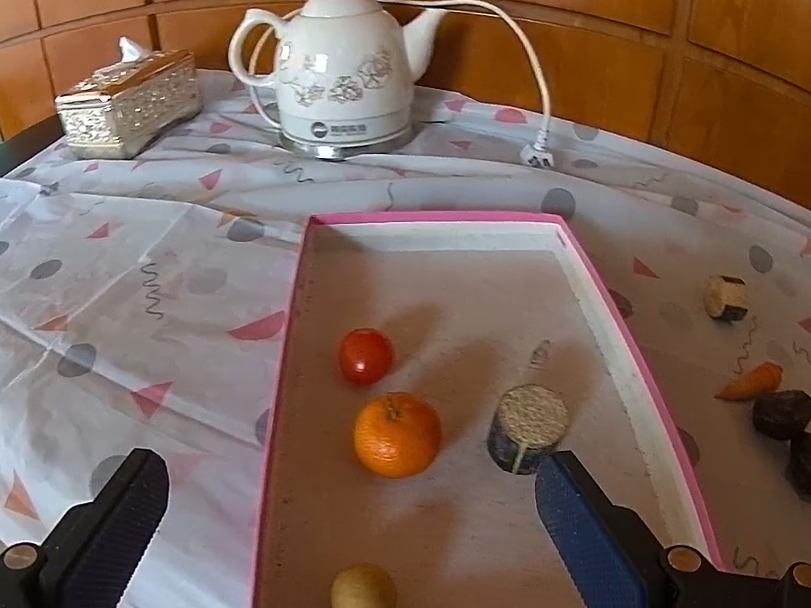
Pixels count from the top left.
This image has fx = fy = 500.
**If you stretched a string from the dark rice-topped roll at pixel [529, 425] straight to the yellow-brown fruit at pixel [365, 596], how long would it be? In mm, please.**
105 millimeters

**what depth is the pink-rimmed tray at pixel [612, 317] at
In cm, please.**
Roughly 26.1 centimeters.

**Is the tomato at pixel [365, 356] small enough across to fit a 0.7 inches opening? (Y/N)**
N

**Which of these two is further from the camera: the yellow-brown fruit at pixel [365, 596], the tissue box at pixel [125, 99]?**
The tissue box, by depth.

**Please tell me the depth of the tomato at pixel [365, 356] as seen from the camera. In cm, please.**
The tomato at pixel [365, 356] sits about 25.4 centimeters away.

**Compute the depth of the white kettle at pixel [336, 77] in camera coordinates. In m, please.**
It's roughly 0.441 meters from the lens.

